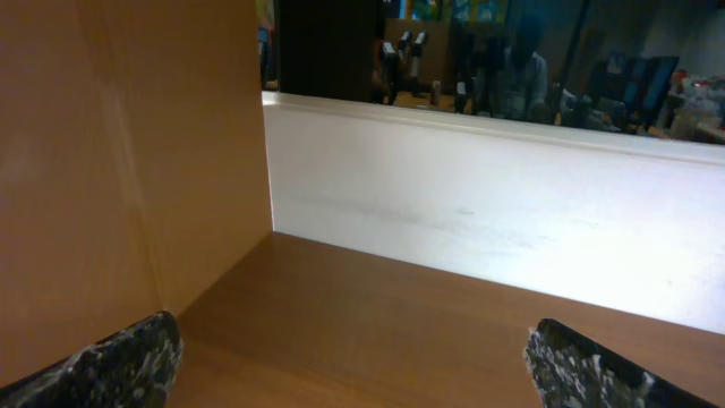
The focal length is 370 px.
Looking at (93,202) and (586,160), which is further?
(586,160)

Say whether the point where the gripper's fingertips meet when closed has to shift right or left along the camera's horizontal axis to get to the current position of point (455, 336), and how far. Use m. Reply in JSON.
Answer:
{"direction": "right", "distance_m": 0.189}

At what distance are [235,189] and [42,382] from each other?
0.843 metres

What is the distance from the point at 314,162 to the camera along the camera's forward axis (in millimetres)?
950

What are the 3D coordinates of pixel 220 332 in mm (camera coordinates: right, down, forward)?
(-279, 248, 713)

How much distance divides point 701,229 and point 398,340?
2.140ft

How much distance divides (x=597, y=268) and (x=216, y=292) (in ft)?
2.823

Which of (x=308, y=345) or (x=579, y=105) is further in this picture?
(x=579, y=105)

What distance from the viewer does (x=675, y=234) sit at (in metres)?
0.753

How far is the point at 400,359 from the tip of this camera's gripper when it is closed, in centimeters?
64.3

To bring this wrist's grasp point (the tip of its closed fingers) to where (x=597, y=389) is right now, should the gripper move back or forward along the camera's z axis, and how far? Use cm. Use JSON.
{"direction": "back", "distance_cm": 2.2}

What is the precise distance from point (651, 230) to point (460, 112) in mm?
480

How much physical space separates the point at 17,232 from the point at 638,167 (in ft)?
3.316

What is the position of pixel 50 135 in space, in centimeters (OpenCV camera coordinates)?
(-38.6, -8.6, 44.9)

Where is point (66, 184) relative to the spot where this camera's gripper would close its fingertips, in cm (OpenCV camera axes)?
(-39.1, -6.1, 38.4)

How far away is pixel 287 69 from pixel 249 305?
582mm

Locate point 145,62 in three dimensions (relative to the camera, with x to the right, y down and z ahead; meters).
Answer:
(-0.338, -0.221, 0.566)

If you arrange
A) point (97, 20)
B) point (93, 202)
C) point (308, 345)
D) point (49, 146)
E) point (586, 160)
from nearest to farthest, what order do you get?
point (49, 146) → point (97, 20) → point (93, 202) → point (308, 345) → point (586, 160)

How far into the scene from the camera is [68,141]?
471mm

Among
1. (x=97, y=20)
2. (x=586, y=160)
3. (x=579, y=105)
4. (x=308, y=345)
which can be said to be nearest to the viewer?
(x=97, y=20)

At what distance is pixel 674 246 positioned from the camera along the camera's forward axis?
76.3cm

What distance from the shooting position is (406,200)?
2.996 feet

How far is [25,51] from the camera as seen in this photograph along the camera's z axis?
411 millimetres

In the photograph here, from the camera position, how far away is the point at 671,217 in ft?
2.442

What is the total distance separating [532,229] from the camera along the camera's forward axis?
2.766 feet

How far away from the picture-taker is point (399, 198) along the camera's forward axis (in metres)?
0.917

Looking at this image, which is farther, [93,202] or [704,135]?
[704,135]
